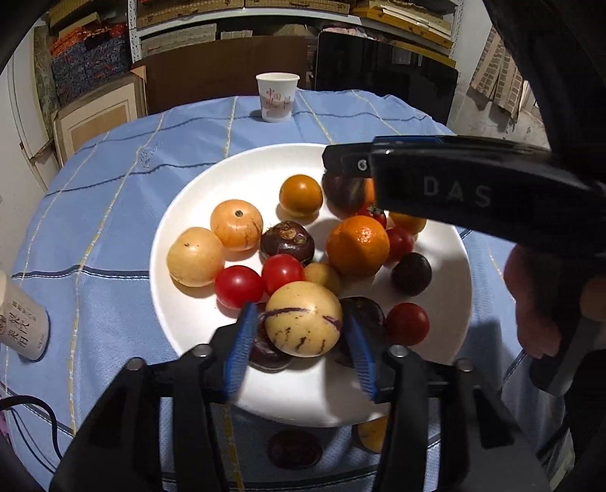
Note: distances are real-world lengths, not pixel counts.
| direct distance the point at 277,195–the point at 447,105 | 170 cm. |
| the point at 220,231 depth from viewpoint | 16 cm. |
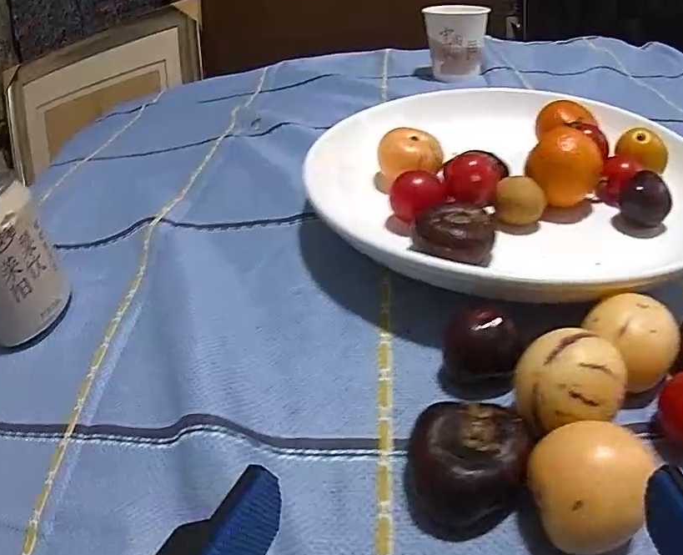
| direct distance the point at 494,78–the point at 328,476 | 49 cm. |
| the point at 554,187 depth from viewpoint | 26 cm. |
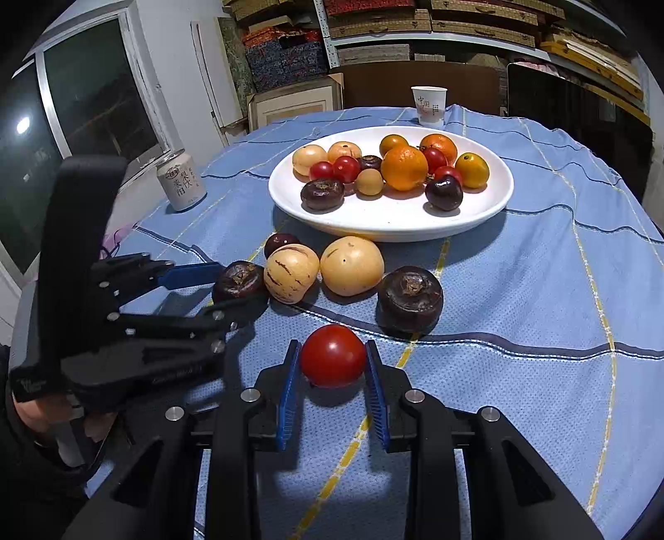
| direct distance the point at 218,477–the point at 451,263 | 19 cm. |
| the point at 298,153 depth from viewpoint | 26 cm. |
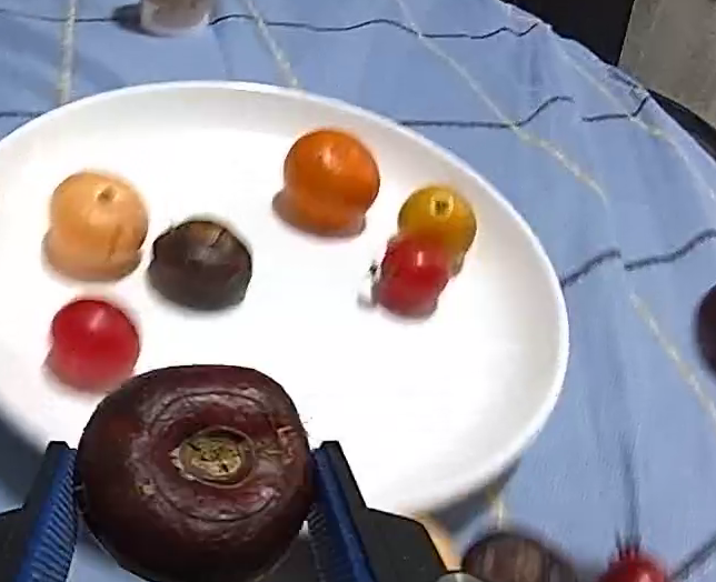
| direct distance the point at 537,231–the point at 613,537 | 19 cm. |
| the point at 613,537 depth from viewpoint | 24 cm. |
